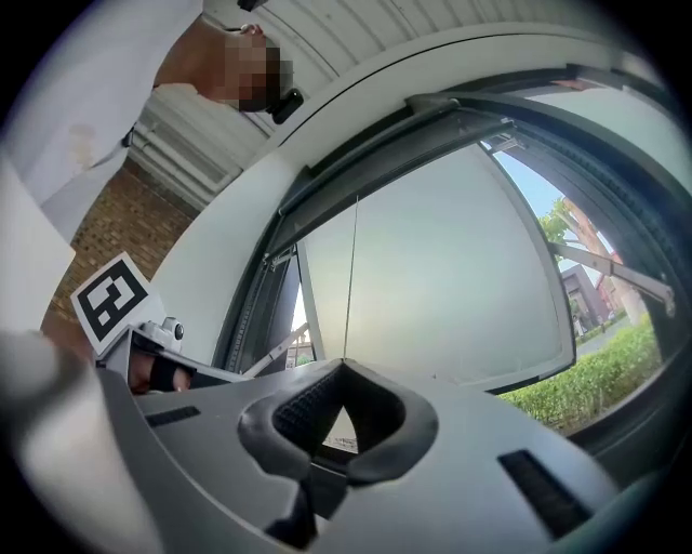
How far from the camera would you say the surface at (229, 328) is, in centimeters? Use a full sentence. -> Looking through the camera, the surface at (229, 328) is about 41.9 cm away.
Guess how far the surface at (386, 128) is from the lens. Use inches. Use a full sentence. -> The surface at (386, 128) has a depth from the camera of 33.5 in.
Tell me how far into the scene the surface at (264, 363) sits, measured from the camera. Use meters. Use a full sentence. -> The distance from the camera to the surface at (264, 363) is 0.437 m.
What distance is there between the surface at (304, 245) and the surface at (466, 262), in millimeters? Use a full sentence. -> The segment joining the surface at (304, 245) and the surface at (466, 262) has a length of 642 mm.
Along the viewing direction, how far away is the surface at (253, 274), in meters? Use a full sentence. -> The camera sees the surface at (253, 274) at a depth of 0.533 m.
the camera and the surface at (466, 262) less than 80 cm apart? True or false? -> True.
